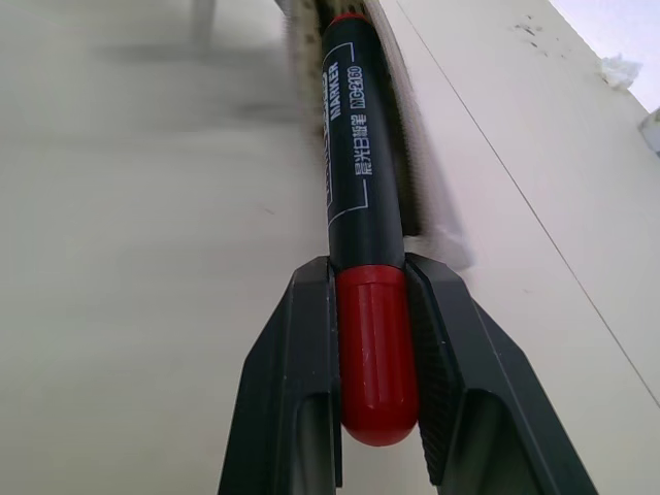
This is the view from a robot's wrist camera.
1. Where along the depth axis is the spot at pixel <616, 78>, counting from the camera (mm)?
~512 mm
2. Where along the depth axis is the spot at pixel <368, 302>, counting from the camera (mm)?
~80 mm
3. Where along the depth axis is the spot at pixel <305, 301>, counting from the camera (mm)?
~75 mm
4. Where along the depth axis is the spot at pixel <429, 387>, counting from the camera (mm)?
~68 mm
